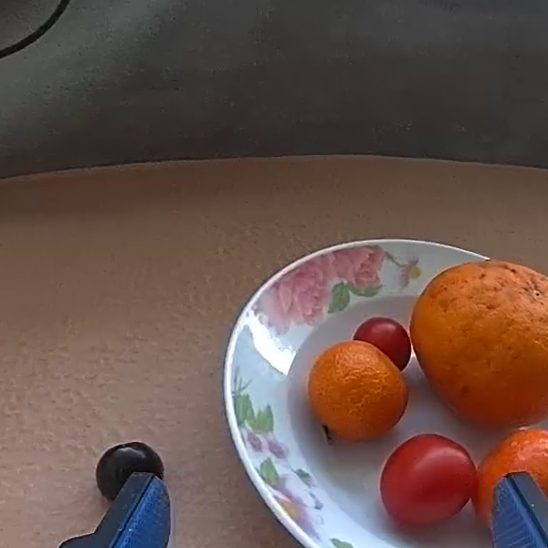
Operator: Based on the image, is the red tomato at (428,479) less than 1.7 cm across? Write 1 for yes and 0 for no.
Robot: 0
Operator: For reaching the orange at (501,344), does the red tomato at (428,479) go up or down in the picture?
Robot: up
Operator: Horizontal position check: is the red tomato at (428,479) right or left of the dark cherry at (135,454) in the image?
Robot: right
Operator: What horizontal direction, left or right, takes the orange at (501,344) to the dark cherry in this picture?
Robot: left
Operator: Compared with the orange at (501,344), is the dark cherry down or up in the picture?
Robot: down
